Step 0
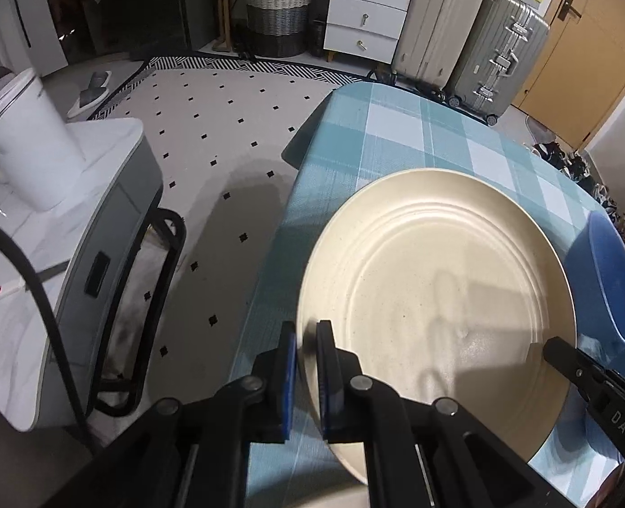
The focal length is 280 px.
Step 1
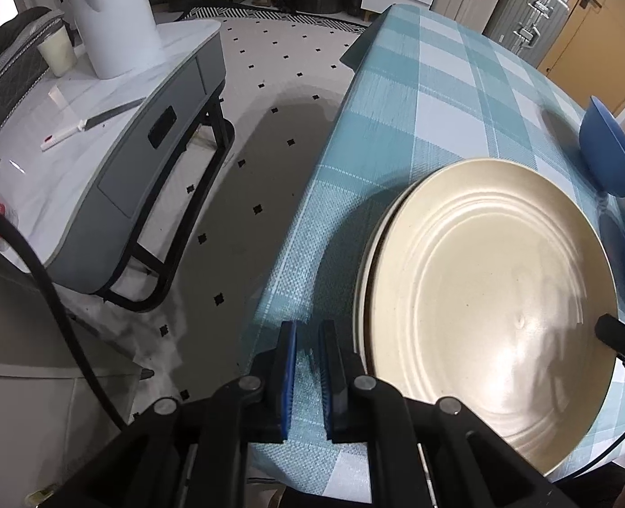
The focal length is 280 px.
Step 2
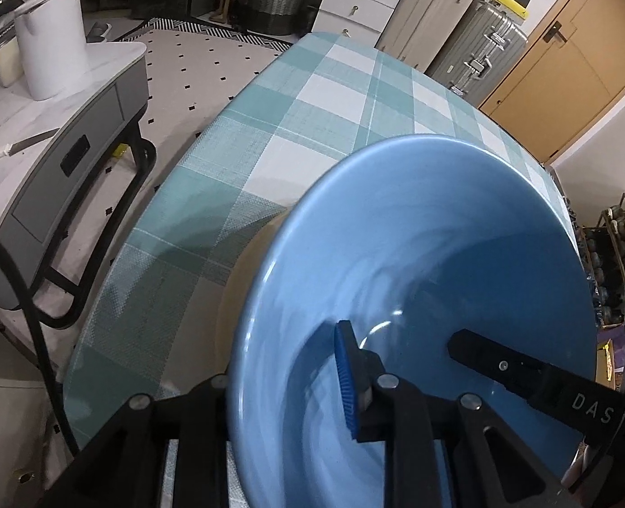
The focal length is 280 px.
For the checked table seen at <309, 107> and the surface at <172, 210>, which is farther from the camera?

the checked table seen at <309, 107>

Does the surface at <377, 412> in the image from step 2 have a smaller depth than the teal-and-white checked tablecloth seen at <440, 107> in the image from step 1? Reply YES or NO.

YES

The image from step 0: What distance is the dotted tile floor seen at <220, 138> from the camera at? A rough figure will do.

roughly 85 cm

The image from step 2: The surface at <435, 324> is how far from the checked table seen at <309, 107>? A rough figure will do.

roughly 24 cm

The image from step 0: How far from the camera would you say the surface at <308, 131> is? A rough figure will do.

roughly 41 cm

